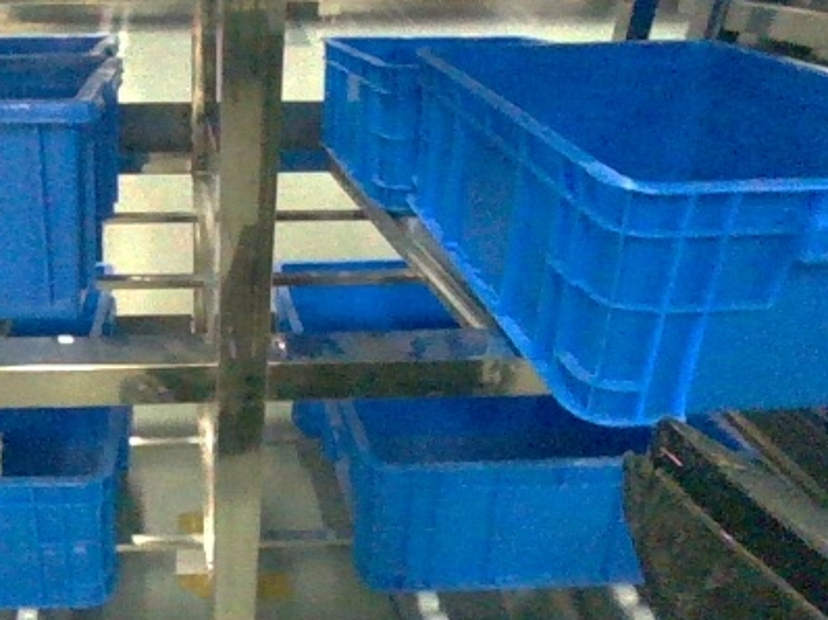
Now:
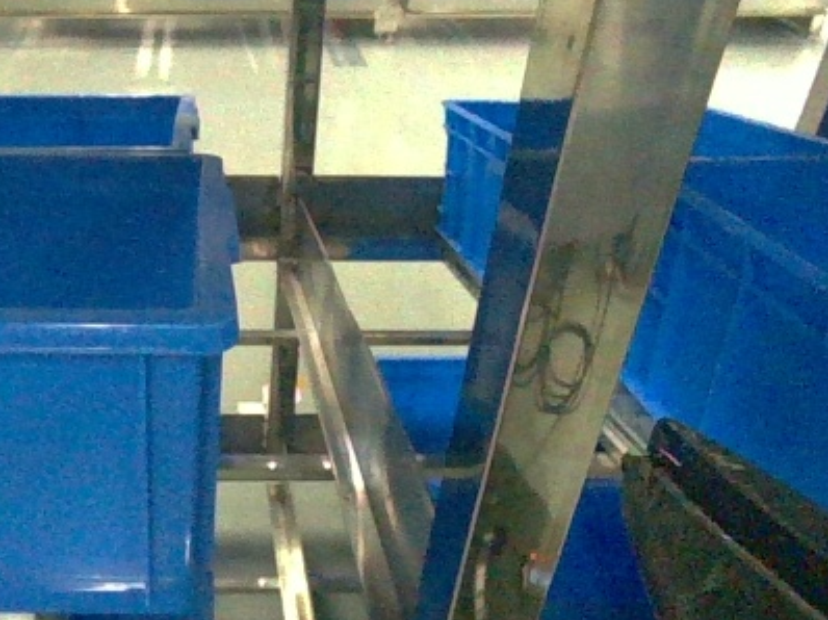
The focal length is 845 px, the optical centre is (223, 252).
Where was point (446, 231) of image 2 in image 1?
[328, 145]
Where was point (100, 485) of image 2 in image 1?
[14, 218]
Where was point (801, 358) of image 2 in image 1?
[477, 145]
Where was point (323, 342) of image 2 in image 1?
[210, 208]
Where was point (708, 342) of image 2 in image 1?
[444, 156]
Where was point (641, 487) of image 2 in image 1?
on the gripper
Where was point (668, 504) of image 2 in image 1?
on the gripper
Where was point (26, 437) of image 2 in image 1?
out of view
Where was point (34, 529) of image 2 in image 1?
out of view
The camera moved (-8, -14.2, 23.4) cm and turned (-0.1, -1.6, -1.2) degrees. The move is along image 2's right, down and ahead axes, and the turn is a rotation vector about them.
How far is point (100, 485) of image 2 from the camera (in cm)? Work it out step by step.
Match in image 1: (14, 218)
Lens distortion: small
With the camera's turn undone = (14, 218) rotated by (0.1, 1.6, 1.2) degrees = (40, 213)
Shift in y = 213 - 485 = -272 px
Pixels from centre = 213 - 252 = -39 px
Depth = (focal length * move down - pixels from centre * move ahead) / shift = (845 * (-14.2) - (-39) * 23.4) / (-272) = (-11999 - (-912.6)) / (-272) = -11086.4 / (-272) = 40.8 cm
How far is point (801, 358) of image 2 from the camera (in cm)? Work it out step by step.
Match in image 1: (477, 145)
Lens distortion: small
With the camera's turn undone = (477, 145) rotated by (0.1, 1.6, 1.2) degrees = (505, 148)
Shift in x = 505 - 801 = -296 px
Pixels from centre = 505 - 223 = 282 px
Depth = (focal length * move right - pixels from centre * move ahead) / shift = (845 * (-8) - 282 * 23.4) / (-296) = (-6760 - 6598.8) / (-296) = -13358.8 / (-296) = 45.1 cm
